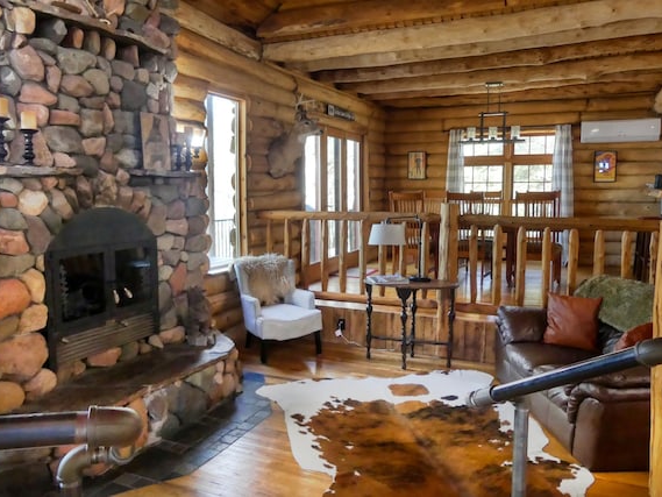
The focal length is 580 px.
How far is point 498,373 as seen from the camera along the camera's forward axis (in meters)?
4.64

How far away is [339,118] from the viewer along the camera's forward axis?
7.56 meters

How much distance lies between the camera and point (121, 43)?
145 inches

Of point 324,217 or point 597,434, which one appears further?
point 324,217

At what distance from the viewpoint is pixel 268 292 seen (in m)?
5.31

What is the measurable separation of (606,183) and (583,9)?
14.4 ft

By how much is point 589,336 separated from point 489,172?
5.41 metres

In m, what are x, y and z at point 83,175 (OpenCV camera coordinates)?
(-1.46, -0.43, 3.40)

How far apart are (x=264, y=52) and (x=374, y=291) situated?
2644 mm

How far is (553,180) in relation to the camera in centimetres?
856

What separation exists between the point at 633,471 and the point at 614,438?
0.23 metres

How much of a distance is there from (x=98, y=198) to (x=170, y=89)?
1.09m

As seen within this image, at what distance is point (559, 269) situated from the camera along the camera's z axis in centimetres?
627

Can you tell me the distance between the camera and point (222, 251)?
5.62 metres

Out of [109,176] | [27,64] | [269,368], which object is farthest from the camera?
[269,368]

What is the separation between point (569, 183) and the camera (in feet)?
27.7

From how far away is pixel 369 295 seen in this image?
5195 millimetres

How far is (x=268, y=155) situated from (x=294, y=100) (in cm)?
90

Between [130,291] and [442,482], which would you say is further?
[130,291]

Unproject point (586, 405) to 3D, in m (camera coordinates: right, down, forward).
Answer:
(1.41, 0.86, 3.22)

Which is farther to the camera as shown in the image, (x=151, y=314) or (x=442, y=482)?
(x=151, y=314)

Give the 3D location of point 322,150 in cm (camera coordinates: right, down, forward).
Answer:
(-10, -123, 731)

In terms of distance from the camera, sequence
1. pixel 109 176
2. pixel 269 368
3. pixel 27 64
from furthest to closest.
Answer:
pixel 269 368
pixel 109 176
pixel 27 64
